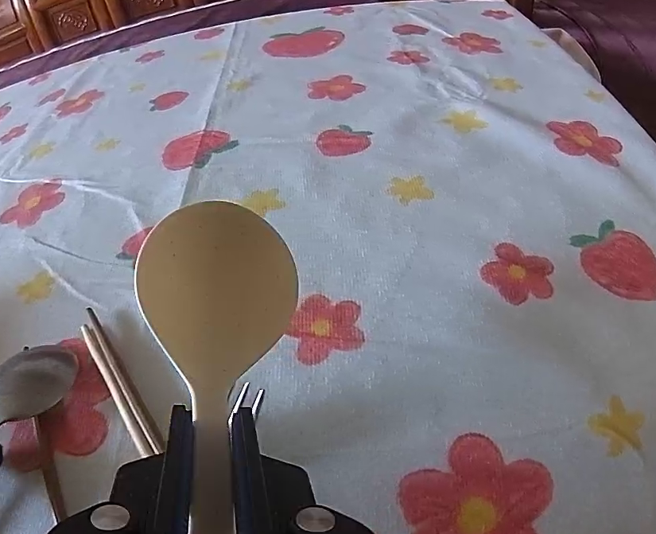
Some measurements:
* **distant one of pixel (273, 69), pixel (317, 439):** pixel (273, 69)
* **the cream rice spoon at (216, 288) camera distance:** 15.1 cm
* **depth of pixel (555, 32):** 57.5 cm
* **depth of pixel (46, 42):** 106.2 cm
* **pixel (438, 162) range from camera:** 27.8 cm
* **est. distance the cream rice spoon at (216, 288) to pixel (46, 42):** 130.2 cm
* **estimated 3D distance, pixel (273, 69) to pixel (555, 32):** 44.1 cm
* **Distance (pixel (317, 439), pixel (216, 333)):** 5.8 cm
